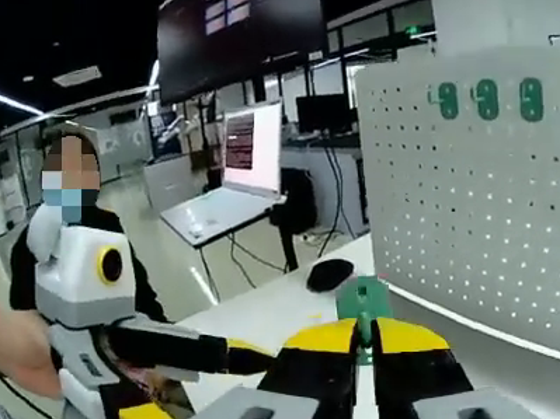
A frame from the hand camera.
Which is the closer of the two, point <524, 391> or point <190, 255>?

Point <524, 391>

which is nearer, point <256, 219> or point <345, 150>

Point <256, 219>

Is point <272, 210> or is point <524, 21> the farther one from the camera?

Point <524, 21>

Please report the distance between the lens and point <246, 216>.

69.3 cm

